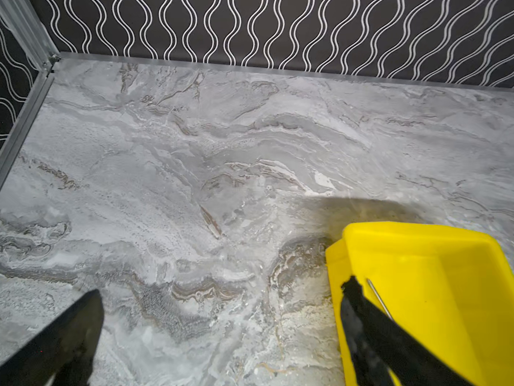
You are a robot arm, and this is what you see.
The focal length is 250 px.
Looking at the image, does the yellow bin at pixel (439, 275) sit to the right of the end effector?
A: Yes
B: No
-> A
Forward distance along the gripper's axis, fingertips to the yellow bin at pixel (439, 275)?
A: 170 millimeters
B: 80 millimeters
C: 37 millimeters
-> A
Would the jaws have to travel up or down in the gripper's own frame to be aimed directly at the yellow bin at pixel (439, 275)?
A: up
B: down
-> B
